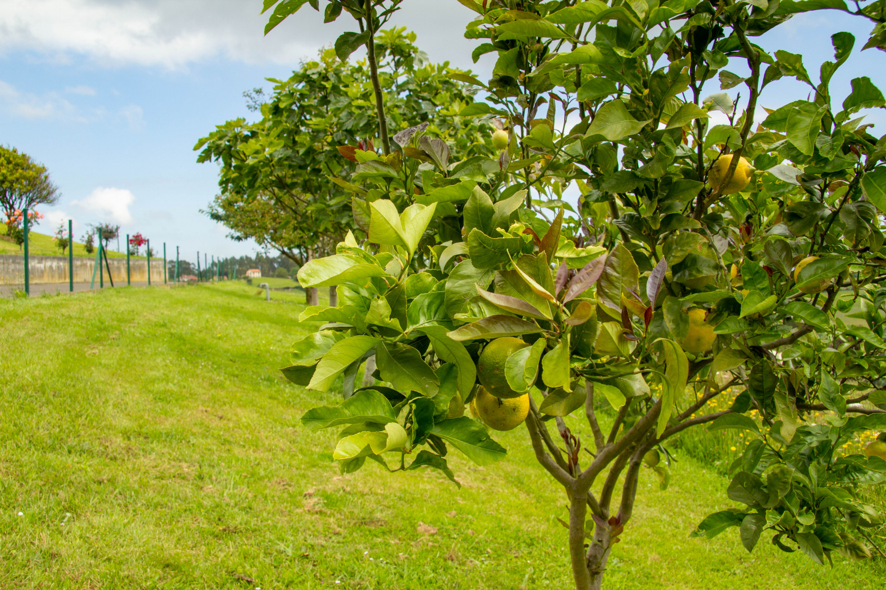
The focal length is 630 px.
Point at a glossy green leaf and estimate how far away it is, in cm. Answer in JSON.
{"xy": [494, 328], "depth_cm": 77.4}
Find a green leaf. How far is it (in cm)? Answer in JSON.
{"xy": [673, 380], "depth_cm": 81.1}
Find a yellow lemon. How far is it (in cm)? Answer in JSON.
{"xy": [497, 366], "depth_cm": 85.1}
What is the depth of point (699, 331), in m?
1.064
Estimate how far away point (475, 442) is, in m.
0.852
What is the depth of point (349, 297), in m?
0.835
